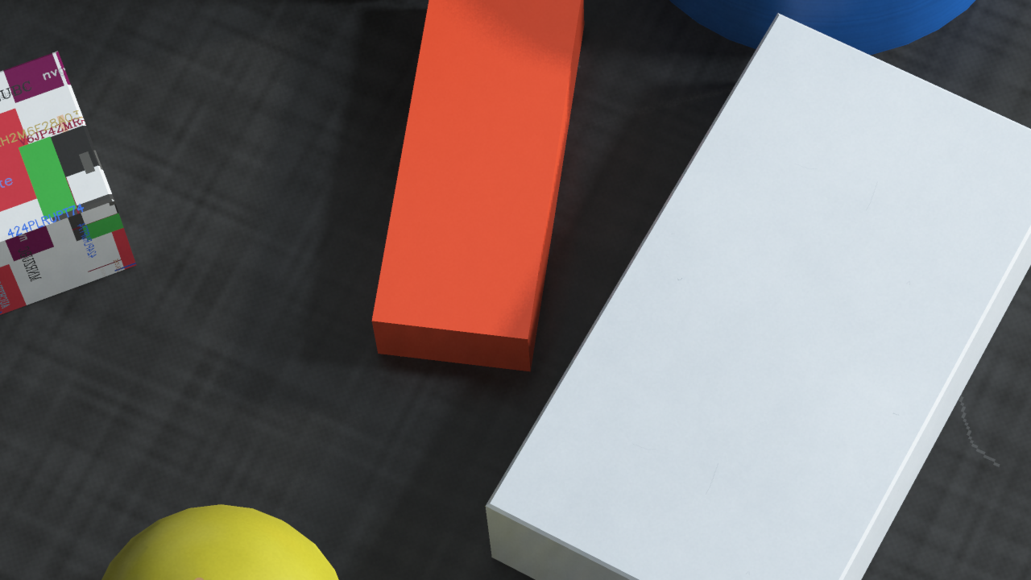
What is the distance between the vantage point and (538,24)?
0.835 metres

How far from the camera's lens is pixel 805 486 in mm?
761

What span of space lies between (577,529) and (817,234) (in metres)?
0.097

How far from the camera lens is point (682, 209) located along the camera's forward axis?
31.21 inches

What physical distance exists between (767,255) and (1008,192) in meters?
0.062

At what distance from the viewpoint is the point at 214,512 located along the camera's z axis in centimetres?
75.2

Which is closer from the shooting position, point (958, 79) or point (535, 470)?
point (535, 470)

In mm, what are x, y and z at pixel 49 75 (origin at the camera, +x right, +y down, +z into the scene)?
(-118, -54, 813)

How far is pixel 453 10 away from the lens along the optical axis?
838mm

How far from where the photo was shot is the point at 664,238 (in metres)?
0.790

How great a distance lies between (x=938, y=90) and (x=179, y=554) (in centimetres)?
22.4

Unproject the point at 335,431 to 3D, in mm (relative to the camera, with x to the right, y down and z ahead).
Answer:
(-46, 36, 812)

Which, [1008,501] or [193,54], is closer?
[1008,501]

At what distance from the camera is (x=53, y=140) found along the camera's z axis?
2.640 feet

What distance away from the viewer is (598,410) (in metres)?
0.771

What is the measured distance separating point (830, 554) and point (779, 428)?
0.034 metres

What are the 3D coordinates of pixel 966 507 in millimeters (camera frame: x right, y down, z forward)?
(112, 54, 797)

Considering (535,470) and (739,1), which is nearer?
(535,470)

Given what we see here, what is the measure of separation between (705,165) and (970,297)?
74 mm

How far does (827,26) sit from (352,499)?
0.574 feet

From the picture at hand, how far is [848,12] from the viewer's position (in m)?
0.829
